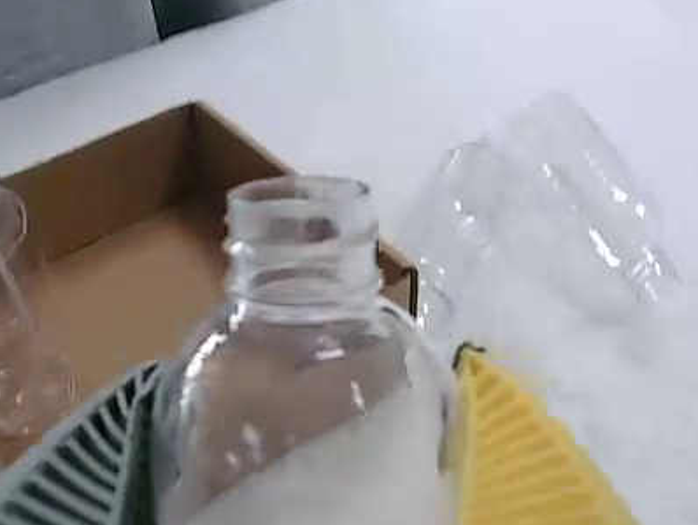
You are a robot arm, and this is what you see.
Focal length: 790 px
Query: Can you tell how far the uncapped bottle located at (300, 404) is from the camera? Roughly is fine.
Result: ~10 centimetres
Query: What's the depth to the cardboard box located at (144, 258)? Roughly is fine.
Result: ~36 centimetres
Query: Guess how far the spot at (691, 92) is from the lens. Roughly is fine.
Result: ~45 centimetres
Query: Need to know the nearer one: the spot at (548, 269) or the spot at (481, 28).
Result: the spot at (548, 269)
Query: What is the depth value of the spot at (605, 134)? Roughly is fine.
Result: ~42 centimetres
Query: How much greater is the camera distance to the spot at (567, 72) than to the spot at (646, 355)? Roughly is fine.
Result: ~15 centimetres
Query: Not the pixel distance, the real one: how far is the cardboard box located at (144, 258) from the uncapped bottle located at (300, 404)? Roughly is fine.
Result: ~27 centimetres
